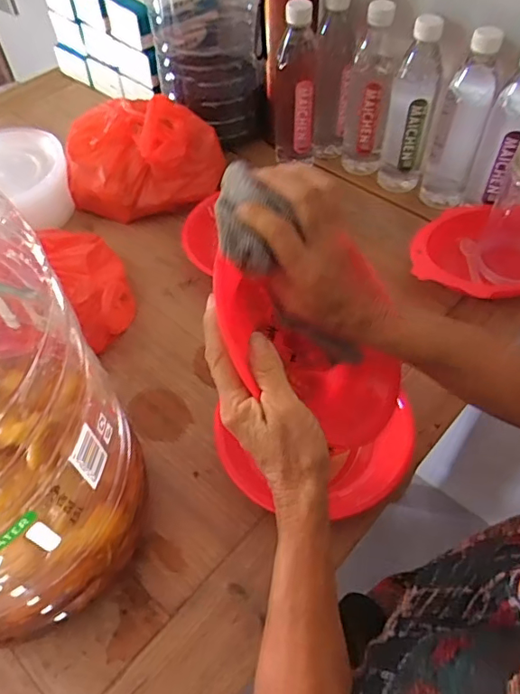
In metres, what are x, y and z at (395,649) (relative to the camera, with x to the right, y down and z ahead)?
(0.091, 0.202, 0.357)

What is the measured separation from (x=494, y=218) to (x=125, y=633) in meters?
0.630

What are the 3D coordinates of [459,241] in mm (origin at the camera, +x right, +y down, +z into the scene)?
(263, -138, 701)

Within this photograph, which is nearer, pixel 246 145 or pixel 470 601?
pixel 470 601

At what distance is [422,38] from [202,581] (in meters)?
0.639

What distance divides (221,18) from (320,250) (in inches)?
25.08

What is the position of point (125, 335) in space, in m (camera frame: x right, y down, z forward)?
(-0.159, -0.013, 0.632)

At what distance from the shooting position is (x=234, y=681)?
436 millimetres

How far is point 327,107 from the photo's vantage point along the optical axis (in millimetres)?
797

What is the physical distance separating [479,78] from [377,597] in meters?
0.603

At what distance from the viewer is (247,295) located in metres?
0.420

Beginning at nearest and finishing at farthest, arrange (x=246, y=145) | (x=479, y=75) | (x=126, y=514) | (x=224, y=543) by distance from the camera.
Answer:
1. (x=126, y=514)
2. (x=224, y=543)
3. (x=479, y=75)
4. (x=246, y=145)

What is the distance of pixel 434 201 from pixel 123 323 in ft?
1.541

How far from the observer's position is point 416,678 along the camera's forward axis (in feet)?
0.934

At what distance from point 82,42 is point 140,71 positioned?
0.154 metres

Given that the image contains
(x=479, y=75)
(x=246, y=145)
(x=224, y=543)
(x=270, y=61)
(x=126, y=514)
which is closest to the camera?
(x=126, y=514)

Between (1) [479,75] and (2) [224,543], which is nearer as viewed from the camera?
(2) [224,543]

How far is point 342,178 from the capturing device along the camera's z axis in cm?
80.2

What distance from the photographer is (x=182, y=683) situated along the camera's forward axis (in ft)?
1.425

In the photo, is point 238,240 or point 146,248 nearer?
point 238,240

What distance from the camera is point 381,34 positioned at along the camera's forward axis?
0.684 m

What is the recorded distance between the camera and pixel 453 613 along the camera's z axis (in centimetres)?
34.6

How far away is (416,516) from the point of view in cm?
133.3
